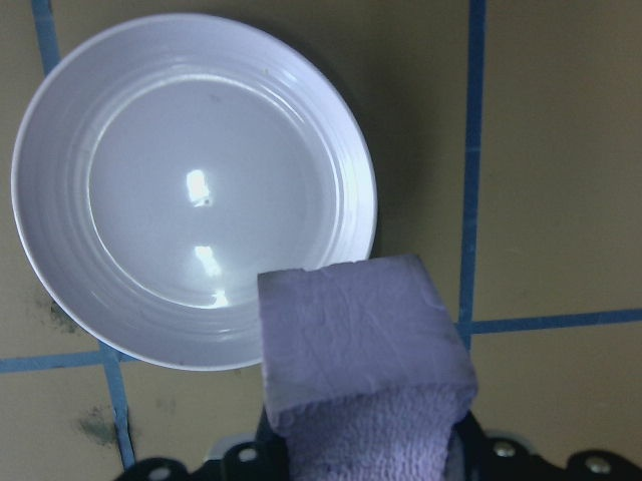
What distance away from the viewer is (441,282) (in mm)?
309

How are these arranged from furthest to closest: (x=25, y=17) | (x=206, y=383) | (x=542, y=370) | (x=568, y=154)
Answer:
1. (x=542, y=370)
2. (x=206, y=383)
3. (x=568, y=154)
4. (x=25, y=17)

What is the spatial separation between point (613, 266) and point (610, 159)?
7.4 cm

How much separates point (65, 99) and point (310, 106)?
12.9 cm

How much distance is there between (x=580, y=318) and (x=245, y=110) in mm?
267

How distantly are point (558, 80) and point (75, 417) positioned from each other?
0.380m

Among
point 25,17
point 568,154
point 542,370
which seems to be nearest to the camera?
point 25,17

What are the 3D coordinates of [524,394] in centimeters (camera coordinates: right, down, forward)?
(14.5, 11.5, 34.0)

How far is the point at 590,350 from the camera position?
33.4 cm

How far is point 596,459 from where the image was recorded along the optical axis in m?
0.103

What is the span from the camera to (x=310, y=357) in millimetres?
130

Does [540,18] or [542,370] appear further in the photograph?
[542,370]

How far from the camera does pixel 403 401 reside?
0.123 metres

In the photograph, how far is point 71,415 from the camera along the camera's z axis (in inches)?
12.31

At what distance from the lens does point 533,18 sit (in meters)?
0.268

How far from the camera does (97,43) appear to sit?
9.06 inches

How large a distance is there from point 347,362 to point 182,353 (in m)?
0.186

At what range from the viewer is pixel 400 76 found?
271mm

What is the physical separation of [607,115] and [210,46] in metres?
0.242

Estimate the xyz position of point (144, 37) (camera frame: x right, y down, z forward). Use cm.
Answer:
(-9.2, -10.2, 23.5)

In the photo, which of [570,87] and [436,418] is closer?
[436,418]

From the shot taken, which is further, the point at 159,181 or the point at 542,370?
the point at 542,370

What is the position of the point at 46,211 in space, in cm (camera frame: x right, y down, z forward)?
(-15.6, -1.4, 25.8)
